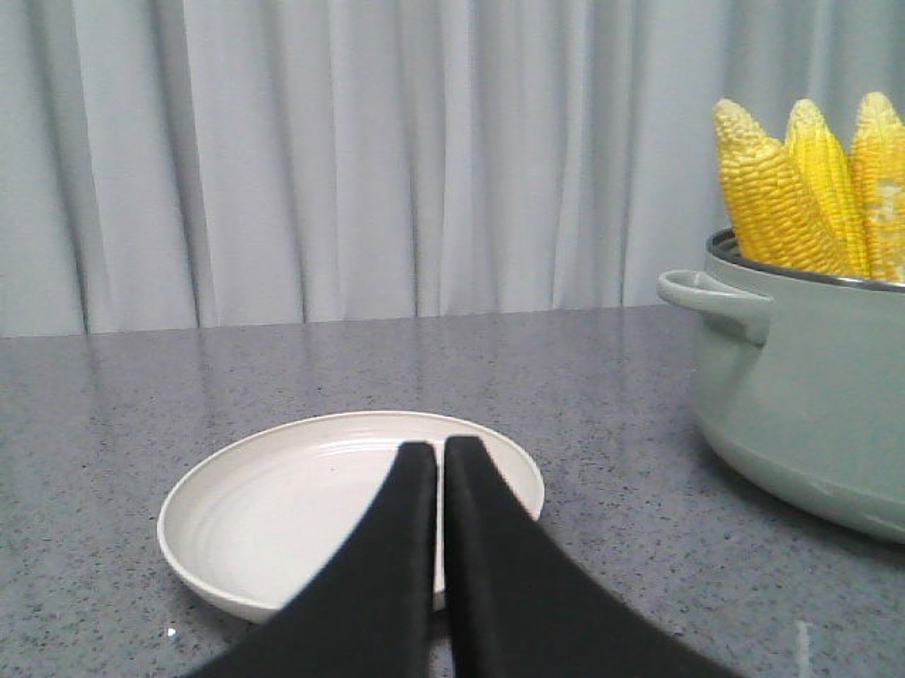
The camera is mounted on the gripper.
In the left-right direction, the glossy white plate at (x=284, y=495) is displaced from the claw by eighty-three millimetres left.
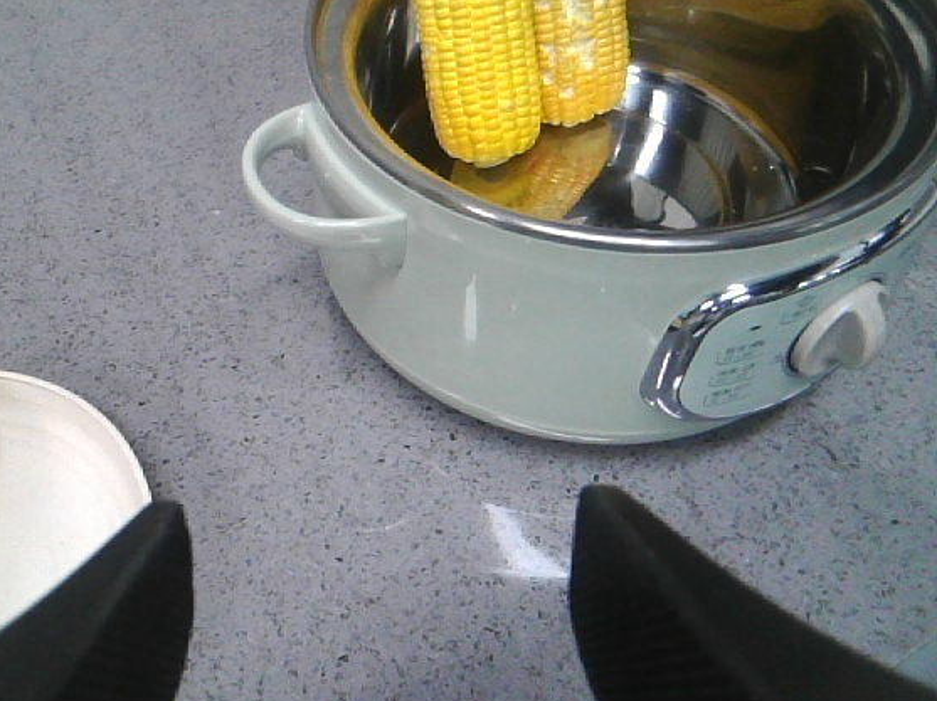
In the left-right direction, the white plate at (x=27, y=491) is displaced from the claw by one hundred forty-two millimetres left.
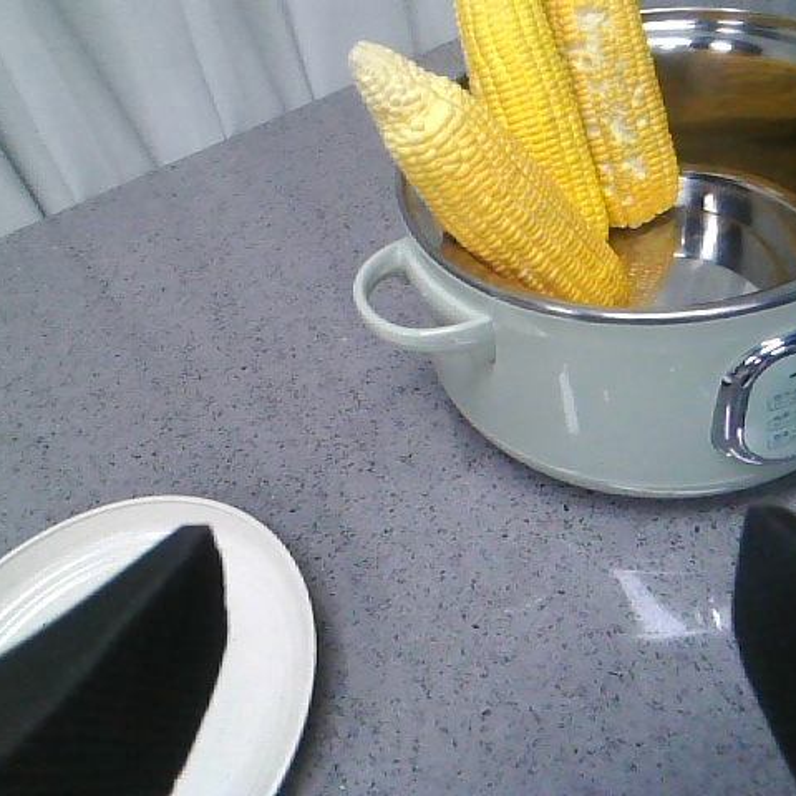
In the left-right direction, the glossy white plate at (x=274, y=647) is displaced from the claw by eighty-seven millimetres left.
